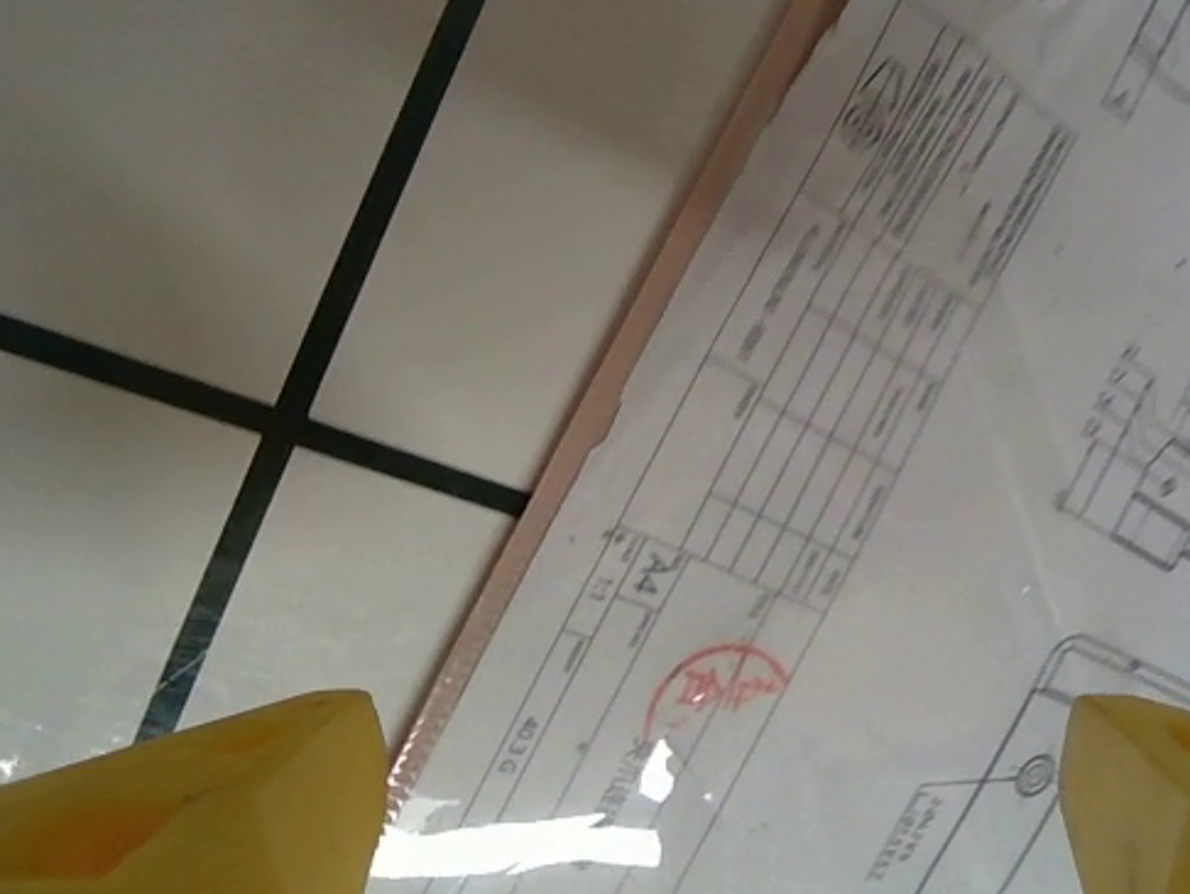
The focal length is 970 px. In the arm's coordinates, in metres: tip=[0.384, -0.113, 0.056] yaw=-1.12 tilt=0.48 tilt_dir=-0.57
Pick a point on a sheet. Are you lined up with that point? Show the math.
Sheet: at (1063, 375)
Going straight down, the gripper lands at: (579, 561)
Offset right in the picture ≈ 0.083 m
Offset up in the picture ≈ 0.021 m
Picture right, in the arm's axes = (cos(yaw), sin(yaw)) = (cos(-1.12), sin(-1.12)) = (0.436, -0.900)
Picture up, in the arm's axes = (-sin(yaw), cos(yaw)) = (0.900, 0.436)
Move = offset right · picture right + offset up · picture up = 0.083 · (0.436, -0.900) + 0.021 · (0.900, 0.436) = (0.055, -0.066) m
Target = tip + move = (0.384, -0.113) + (0.055, -0.066) = (0.439, -0.179) m
Length of the move = √(0.055² + (-0.066)²) = 0.086 m
Lined up (within 0.02 m)? 0.086 ≥ 0.02, so no
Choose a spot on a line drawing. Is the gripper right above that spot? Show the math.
Line drawing: at (1002, 829)
Going straight down, the gripper lands at: (579, 561)
Offset right in the picture ≈ 0.078 m
Offset up in the picture ≈ -0.066 m
Picture right, in the arm's axes = (cos(yaw), sin(yaw)) = (cos(-1.12), sin(-1.12)) = (0.436, -0.900)
Picture up, in the arm's axes = (-sin(yaw), cos(yaw)) = (0.900, 0.436)
Move = offset right · picture right + offset up · picture up = 0.078 · (0.436, -0.900) + (-0.066) · (0.900, 0.436) = (-0.025, -0.099) m
Target = tip + move = (0.384, -0.113) + (-0.025, -0.099) = (0.359, -0.212) m
Length of the move = √((-0.025)² + (-0.099)²) = 0.102 m
Lined up (within 0.02 m)? 0.102 ≥ 0.02, so no
